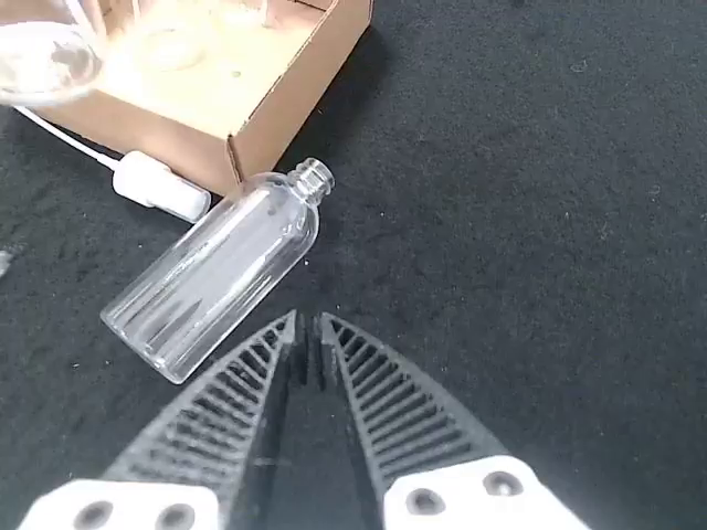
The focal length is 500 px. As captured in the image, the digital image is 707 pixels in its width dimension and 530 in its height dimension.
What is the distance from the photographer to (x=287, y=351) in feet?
0.389

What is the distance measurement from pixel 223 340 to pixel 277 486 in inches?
2.36

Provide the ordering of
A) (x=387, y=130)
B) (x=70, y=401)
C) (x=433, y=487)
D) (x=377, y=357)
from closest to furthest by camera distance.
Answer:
(x=433, y=487), (x=377, y=357), (x=70, y=401), (x=387, y=130)

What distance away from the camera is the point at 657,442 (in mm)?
188

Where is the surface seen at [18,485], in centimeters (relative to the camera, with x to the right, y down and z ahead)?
(-12.0, 8.3, 18.2)

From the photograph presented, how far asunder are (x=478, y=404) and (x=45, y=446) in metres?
0.164

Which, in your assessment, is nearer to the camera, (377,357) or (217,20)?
(377,357)

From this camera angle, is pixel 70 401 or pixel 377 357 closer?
pixel 377 357

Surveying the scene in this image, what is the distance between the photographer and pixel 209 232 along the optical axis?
0.190 m

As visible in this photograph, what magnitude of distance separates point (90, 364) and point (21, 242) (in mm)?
70

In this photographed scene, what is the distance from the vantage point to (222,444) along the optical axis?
0.297 ft

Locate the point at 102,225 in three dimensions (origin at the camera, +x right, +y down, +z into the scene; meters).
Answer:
(-0.111, -0.015, 0.229)

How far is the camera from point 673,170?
242 mm

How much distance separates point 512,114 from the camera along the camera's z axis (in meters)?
0.257

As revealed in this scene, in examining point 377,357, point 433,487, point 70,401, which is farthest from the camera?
point 70,401

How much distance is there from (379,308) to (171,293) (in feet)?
0.273

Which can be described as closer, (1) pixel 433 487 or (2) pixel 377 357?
(1) pixel 433 487

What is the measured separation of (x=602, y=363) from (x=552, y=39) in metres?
0.182

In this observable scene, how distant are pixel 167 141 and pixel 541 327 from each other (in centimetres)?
17.3

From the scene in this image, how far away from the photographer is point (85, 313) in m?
0.211

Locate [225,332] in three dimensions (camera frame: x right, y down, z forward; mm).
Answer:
(-45, 28, 187)

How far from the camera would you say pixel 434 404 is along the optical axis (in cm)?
10.0

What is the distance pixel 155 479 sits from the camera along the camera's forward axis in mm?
81
